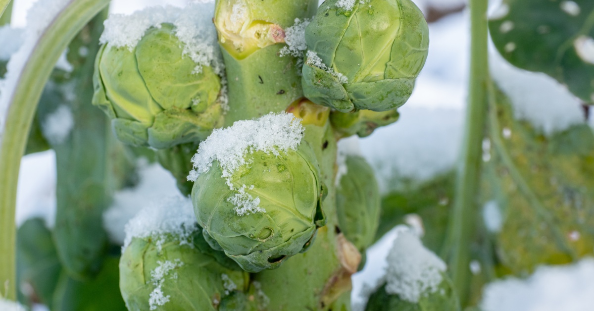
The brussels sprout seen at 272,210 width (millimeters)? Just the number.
32
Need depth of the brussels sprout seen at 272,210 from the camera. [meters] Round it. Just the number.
0.22
